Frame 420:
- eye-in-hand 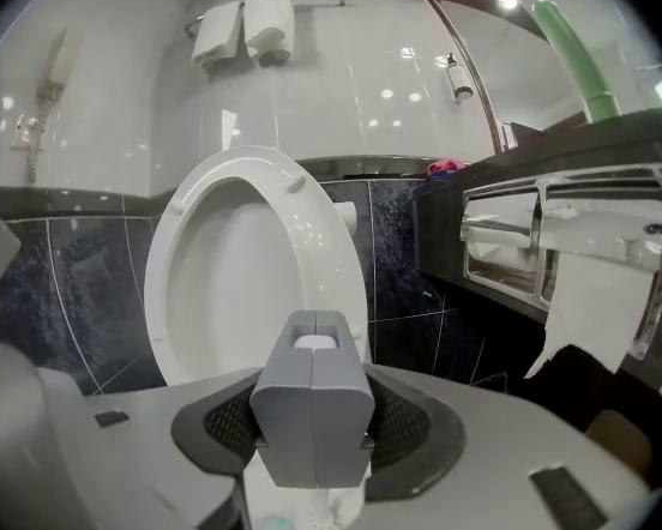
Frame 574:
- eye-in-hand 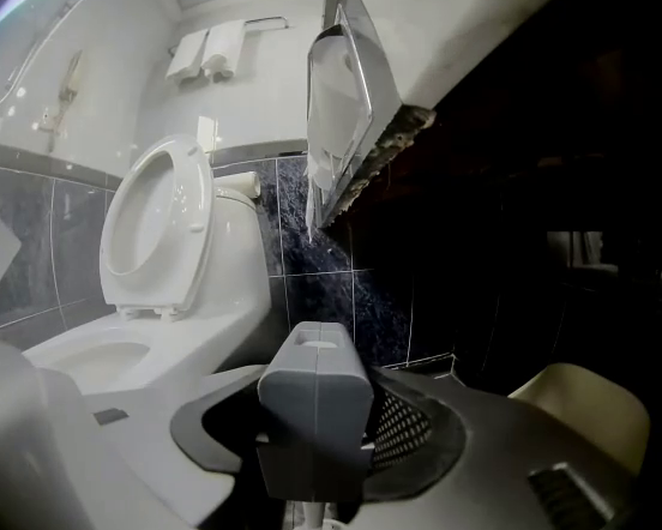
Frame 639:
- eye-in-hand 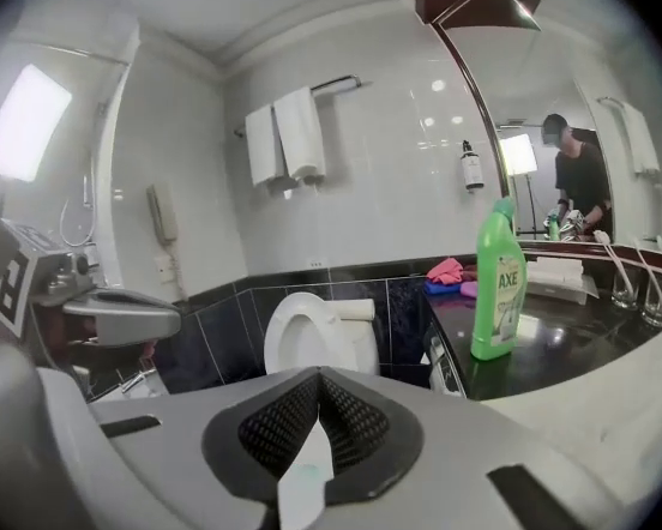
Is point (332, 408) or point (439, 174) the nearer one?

point (332, 408)

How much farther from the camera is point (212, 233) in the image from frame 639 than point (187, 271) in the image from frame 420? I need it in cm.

48.0 cm

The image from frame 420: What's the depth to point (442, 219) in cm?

35.6 cm

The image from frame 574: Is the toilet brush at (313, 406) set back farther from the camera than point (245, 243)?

no

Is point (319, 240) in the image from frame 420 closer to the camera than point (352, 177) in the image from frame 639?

yes

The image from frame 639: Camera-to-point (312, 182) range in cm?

69.7 cm

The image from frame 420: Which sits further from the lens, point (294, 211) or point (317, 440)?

point (294, 211)

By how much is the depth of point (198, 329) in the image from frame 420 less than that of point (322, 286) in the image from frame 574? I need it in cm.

36.5 cm

